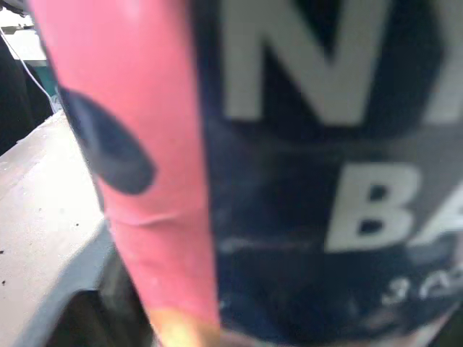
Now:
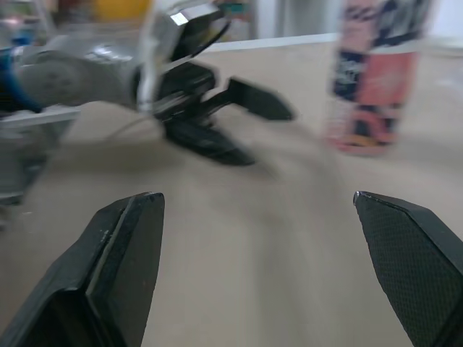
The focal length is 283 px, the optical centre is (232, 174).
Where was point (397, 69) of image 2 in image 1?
out of view
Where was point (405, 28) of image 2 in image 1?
out of view
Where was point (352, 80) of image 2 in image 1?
out of view
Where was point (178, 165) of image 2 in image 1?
hidden
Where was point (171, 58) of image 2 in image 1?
out of view
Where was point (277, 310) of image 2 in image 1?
out of view
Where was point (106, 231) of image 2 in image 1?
on the gripper
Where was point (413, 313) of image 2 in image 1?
on the gripper
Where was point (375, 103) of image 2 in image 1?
out of view
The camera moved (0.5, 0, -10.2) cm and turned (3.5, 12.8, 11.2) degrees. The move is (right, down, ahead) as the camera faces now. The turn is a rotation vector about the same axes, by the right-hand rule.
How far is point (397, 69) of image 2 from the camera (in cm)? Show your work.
In image 1: out of view, so can't triangulate
Depth ≈ 22.8 cm
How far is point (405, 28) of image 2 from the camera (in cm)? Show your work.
In image 1: out of view, so can't triangulate
Depth ≈ 21.0 cm
